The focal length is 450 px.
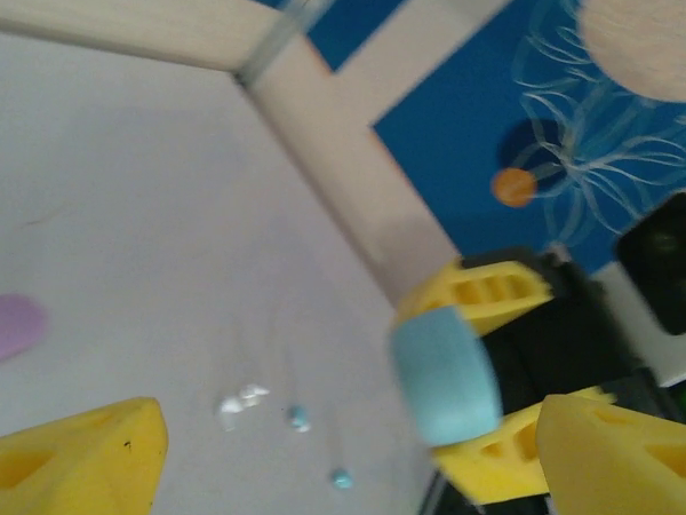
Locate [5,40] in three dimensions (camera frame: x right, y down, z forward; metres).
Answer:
(-0.364, -0.233, 0.476)

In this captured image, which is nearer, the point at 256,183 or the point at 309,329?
the point at 309,329

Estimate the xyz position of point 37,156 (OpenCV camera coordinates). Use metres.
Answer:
(-0.294, -0.097, 0.427)

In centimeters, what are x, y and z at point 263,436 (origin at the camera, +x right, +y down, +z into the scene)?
(-7.8, 17.5, 44.0)

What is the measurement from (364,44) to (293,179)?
0.260 metres

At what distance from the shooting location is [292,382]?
1.656 feet

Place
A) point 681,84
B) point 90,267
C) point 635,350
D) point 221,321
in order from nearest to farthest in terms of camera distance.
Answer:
point 635,350 → point 90,267 → point 221,321 → point 681,84

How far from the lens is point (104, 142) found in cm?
49.9

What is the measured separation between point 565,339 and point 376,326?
50.8 cm

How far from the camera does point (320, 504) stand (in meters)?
0.446

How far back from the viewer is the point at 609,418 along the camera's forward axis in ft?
0.246

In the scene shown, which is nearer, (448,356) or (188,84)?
(448,356)

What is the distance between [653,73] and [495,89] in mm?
204

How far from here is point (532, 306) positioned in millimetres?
178

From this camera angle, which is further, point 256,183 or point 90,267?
point 256,183

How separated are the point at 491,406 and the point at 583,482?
6.5 centimetres

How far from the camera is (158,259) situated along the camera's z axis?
18.34 inches

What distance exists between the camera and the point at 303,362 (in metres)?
0.537

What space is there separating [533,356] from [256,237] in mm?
449

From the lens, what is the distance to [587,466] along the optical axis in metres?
0.074

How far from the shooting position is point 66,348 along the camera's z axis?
35.4cm

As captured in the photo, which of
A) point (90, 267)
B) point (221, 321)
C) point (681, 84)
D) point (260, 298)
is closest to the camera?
point (90, 267)

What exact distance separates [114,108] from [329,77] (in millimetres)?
387
